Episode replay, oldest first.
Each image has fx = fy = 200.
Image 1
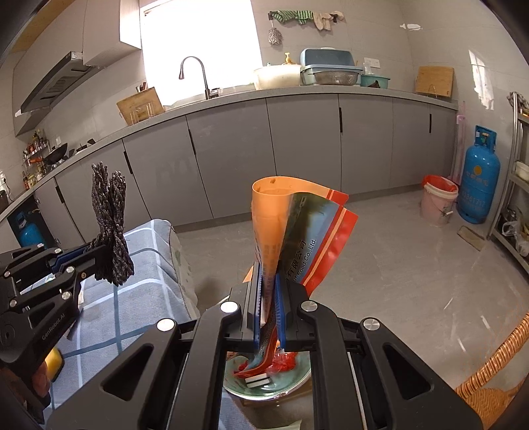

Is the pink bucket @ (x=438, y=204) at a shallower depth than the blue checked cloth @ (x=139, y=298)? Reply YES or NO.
NO
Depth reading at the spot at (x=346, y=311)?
69.2 cm
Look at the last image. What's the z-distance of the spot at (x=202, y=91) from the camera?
130.0 cm
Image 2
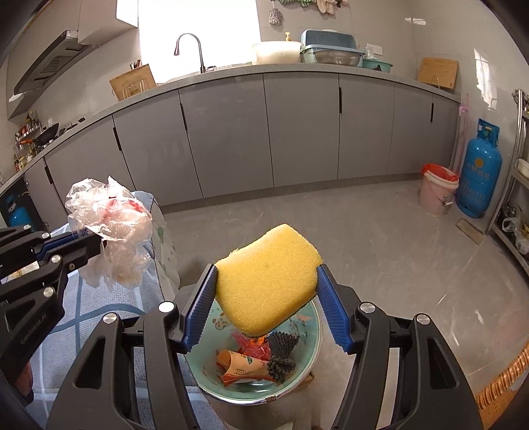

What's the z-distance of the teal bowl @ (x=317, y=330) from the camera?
23.7 cm
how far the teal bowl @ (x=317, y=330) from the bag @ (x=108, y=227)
26.2 cm
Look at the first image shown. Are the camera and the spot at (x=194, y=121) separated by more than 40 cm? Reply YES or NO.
YES
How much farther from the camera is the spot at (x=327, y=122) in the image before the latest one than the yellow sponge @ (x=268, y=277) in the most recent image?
89.2 cm
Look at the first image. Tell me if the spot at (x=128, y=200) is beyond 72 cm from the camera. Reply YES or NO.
YES
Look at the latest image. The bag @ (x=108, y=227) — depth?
11.3 cm
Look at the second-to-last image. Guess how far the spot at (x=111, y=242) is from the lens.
14.3 cm
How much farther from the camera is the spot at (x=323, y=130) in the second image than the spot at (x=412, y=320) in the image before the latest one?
44.7 cm
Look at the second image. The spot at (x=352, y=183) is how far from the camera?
124.6 cm
